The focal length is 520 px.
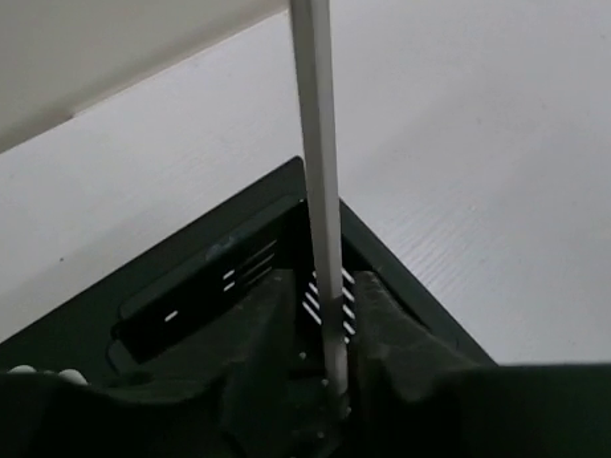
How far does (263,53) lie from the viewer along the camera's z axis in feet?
1.26

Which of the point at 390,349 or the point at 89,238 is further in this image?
the point at 89,238

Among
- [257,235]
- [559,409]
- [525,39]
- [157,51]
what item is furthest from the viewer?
[525,39]

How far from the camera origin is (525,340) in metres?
0.31

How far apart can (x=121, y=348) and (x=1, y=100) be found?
22.2 centimetres

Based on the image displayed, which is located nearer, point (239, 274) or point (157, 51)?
point (239, 274)

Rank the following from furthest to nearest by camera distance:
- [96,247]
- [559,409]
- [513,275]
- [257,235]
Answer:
[513,275] > [96,247] > [257,235] > [559,409]

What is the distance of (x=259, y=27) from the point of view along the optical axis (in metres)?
0.39

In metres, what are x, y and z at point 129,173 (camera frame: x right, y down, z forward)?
(-0.108, -0.034, 0.326)

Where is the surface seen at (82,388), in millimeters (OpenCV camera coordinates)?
(-18, 13, 42)

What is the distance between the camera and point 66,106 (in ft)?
1.12

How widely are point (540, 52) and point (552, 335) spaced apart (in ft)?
0.81

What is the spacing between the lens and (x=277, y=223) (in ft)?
0.60

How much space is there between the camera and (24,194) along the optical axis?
12.26 inches

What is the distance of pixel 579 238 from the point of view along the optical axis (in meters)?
0.34

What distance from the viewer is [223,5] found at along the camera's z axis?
371 millimetres

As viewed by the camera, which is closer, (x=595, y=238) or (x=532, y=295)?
(x=532, y=295)

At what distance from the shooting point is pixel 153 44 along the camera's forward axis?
352 mm

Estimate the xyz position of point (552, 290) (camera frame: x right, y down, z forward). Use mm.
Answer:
(158, 39, 323)

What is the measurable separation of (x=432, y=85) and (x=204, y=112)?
0.564ft

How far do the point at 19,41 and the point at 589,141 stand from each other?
0.39m

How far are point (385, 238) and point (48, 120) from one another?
227 millimetres

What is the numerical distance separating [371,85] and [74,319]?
28.9cm
